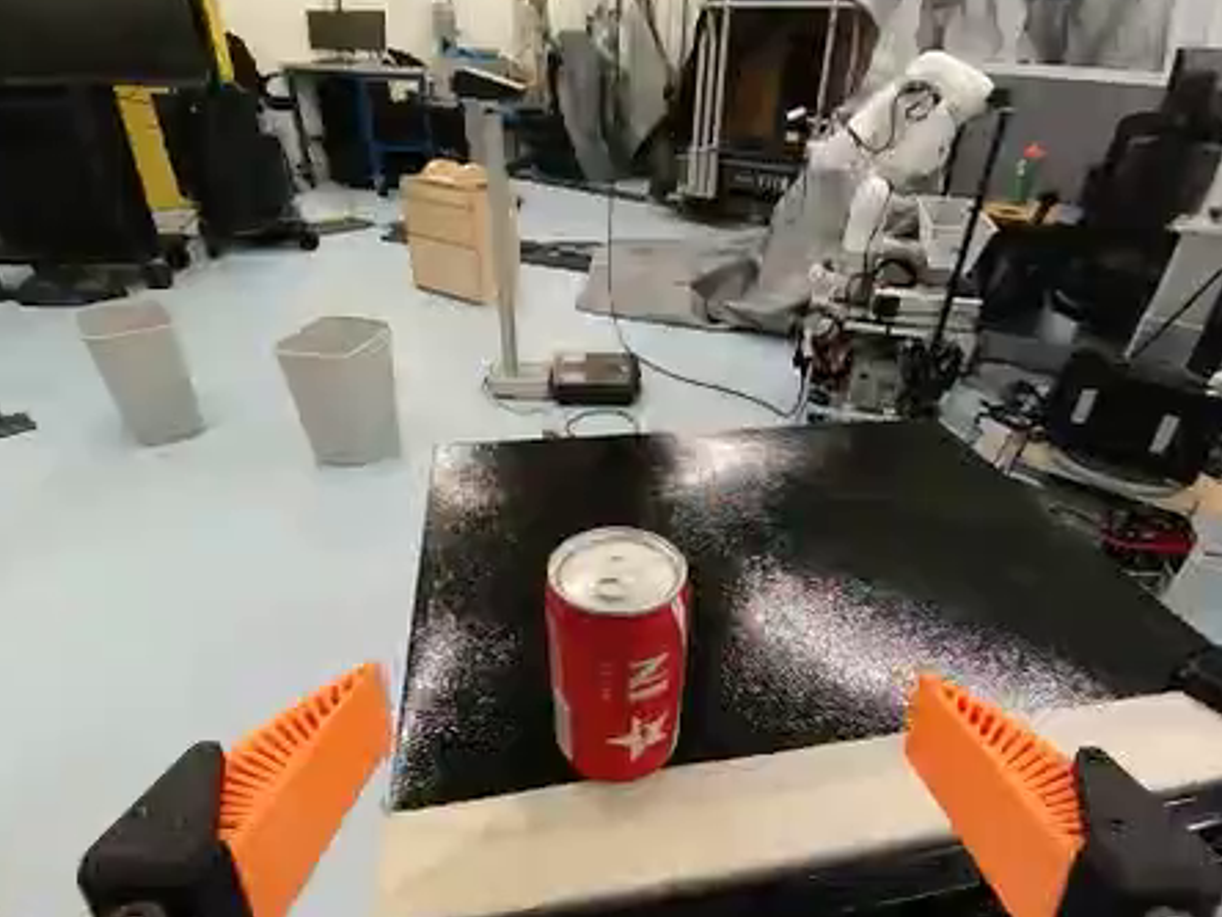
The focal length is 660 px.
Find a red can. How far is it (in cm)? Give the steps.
Location: (617, 579)
Edges: (551, 654), (683, 654)
Size in the image = 683 - 551 = 132 px
Physical size ≈ 5.3 cm
Distance = focal length · physical size / size in the image = 660 · 5.3 / 132 = 26.5 cm
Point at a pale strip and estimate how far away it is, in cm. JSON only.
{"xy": [711, 824], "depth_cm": 28.6}
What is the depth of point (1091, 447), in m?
1.472
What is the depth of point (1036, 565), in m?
0.448
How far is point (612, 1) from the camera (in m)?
6.888
